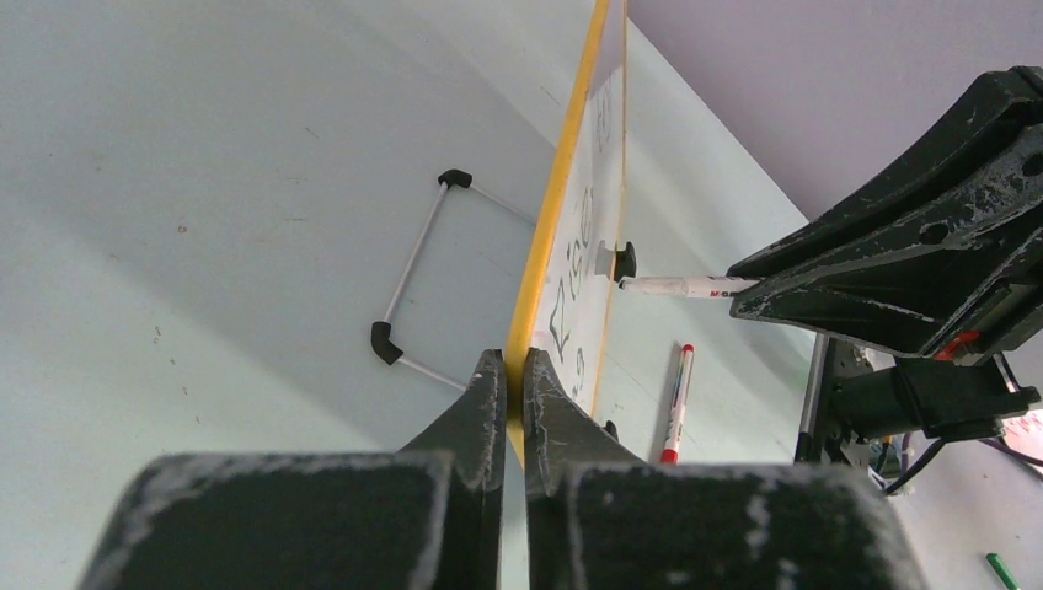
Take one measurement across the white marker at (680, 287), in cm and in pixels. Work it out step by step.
Physical span ≈ 5.7 cm
Endpoints: (620, 287), (747, 287)
Span in the image = 747 − 620 = 127 px
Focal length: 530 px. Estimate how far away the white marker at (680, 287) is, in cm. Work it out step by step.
Depth = focal length × physical span ÷ span in the image = 530 × 5.7 ÷ 127 = 23.8 cm
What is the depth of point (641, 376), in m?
0.417
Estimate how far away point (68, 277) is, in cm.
24.3
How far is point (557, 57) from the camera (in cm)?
54.0
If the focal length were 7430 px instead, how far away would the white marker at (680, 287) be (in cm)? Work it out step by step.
Depth = focal length × physical span ÷ span in the image = 7430 × 5.7 ÷ 127 = 333.5 cm
